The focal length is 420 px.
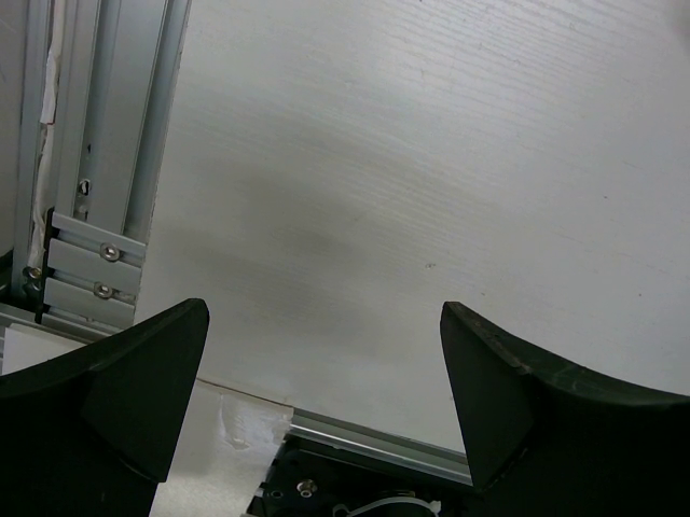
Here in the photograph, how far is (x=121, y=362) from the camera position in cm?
9.3

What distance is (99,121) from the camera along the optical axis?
0.740ft

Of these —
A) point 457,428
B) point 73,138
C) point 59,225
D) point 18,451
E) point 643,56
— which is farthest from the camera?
point 457,428

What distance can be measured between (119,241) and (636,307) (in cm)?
31.5

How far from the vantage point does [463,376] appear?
0.12m

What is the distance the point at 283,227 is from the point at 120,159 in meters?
0.10

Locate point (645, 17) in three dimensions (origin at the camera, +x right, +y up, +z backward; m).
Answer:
(0.135, 0.107, -0.184)

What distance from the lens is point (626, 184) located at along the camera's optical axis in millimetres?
218

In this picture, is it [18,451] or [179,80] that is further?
[179,80]

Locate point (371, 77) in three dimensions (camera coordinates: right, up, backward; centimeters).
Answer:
(1.6, 8.7, -19.7)

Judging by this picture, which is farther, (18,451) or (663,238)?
(663,238)

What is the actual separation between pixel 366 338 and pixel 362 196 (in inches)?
3.65

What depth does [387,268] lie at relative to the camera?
243 mm

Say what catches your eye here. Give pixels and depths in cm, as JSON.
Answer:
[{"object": "aluminium rail", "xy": [97, 162], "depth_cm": 23.5}]

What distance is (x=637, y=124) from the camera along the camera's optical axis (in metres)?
0.20

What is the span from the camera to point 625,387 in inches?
2.95

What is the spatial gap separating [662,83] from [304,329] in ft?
0.73

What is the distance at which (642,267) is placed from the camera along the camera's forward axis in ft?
0.79
